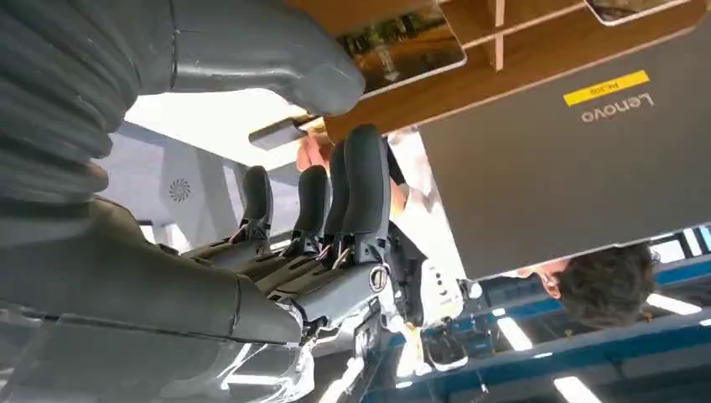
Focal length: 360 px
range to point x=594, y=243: 30.4 centimeters
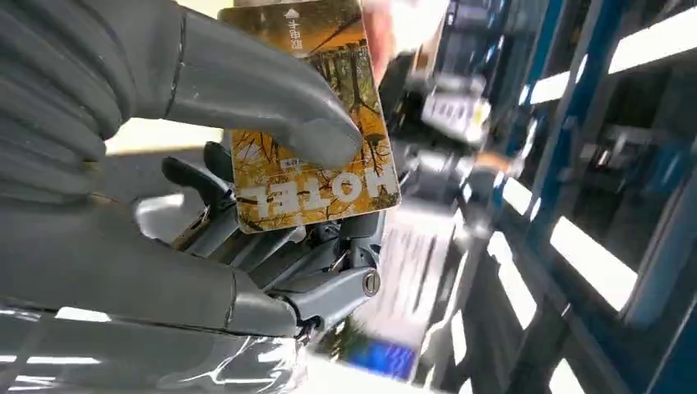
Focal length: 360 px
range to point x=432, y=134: 200.6 centimeters
